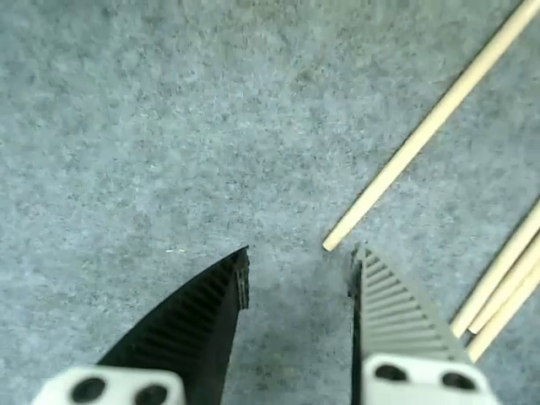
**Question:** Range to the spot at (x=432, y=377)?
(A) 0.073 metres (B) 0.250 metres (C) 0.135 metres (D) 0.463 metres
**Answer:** (A)

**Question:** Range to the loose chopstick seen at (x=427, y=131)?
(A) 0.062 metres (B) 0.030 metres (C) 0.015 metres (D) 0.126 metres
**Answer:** (D)

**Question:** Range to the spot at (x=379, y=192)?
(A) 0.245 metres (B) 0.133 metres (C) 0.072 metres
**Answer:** (B)

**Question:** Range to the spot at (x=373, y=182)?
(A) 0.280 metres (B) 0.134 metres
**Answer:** (B)

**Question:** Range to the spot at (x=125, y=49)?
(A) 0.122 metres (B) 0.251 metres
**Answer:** (A)

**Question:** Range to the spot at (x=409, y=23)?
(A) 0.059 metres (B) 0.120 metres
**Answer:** (B)

